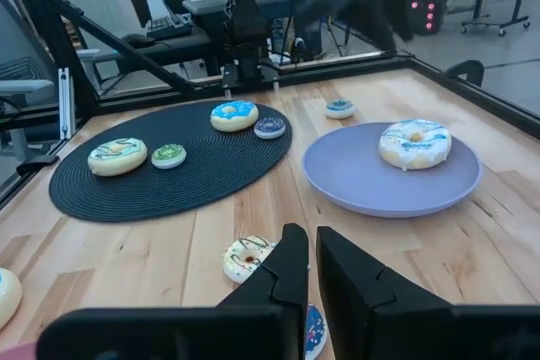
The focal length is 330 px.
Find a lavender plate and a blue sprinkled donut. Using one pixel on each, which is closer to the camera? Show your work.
Lavender plate: at (377, 190), depth ≈ 36.3 cm
Blue sprinkled donut: at (235, 114), depth ≈ 54.5 cm
Comparison: 36.3 < 54.5
Answer: lavender plate
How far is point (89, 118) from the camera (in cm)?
69.9
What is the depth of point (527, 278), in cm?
25.4
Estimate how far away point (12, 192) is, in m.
0.463
